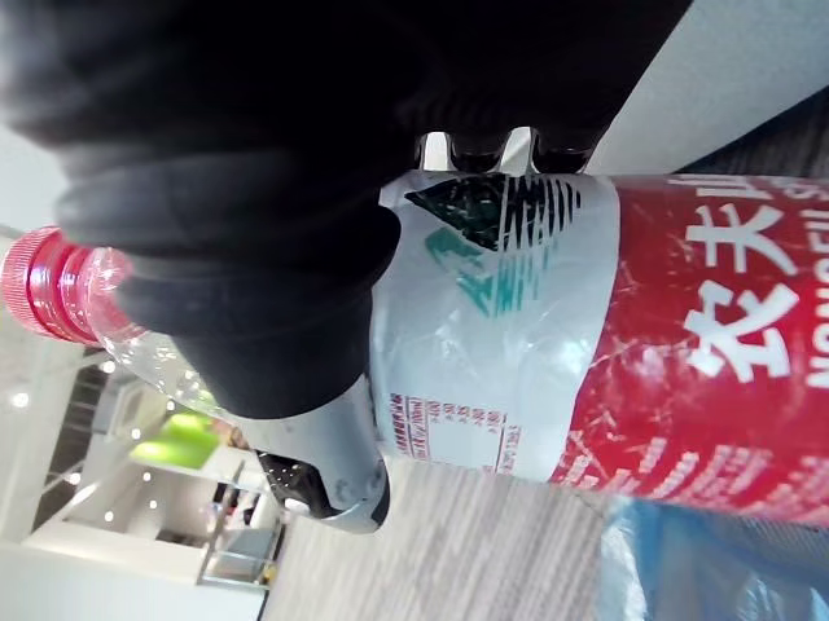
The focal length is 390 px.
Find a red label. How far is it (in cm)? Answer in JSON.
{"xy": [704, 401], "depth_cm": 6.5}
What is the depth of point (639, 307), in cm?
6.6
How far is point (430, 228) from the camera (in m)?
0.08
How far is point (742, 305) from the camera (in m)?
0.06
